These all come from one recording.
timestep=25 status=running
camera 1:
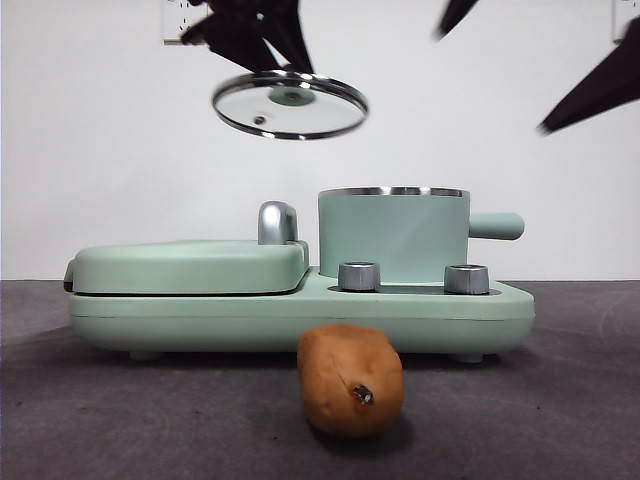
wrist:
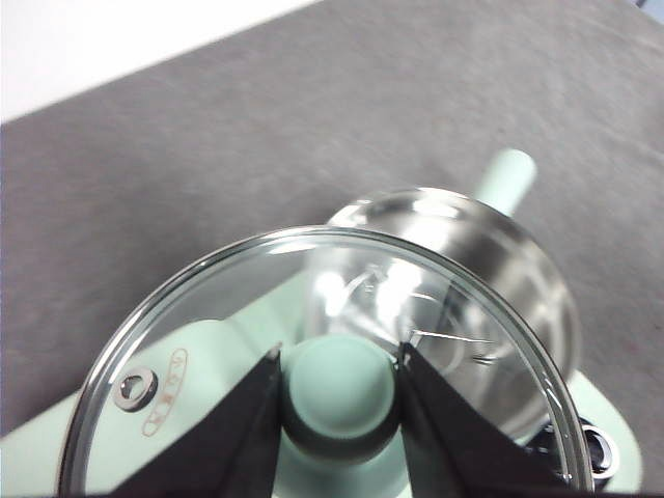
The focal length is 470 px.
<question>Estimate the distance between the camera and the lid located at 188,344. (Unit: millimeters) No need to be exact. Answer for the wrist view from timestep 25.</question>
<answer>163 mm</answer>
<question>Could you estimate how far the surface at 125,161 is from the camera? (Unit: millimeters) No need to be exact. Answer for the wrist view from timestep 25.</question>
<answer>453 mm</answer>
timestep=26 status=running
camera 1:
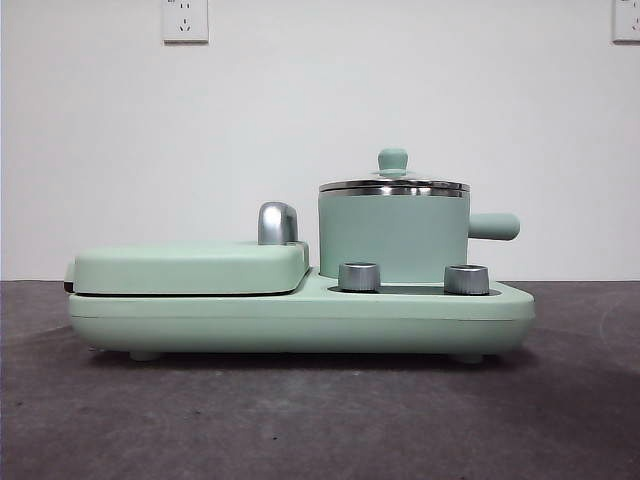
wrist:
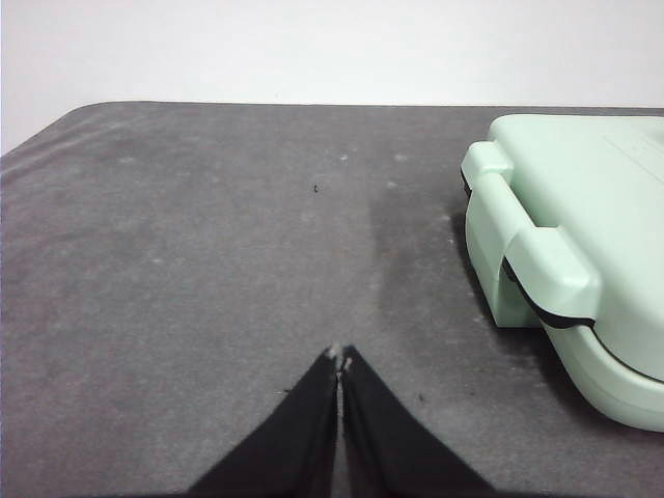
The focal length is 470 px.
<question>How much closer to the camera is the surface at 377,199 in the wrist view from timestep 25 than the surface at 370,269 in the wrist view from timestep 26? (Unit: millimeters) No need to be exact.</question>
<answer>60 mm</answer>
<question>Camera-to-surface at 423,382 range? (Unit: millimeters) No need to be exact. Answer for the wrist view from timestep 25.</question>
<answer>98 mm</answer>
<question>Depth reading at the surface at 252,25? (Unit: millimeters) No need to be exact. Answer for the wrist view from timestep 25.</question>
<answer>567 mm</answer>
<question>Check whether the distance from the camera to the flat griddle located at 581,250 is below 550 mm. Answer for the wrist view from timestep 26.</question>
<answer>Yes</answer>
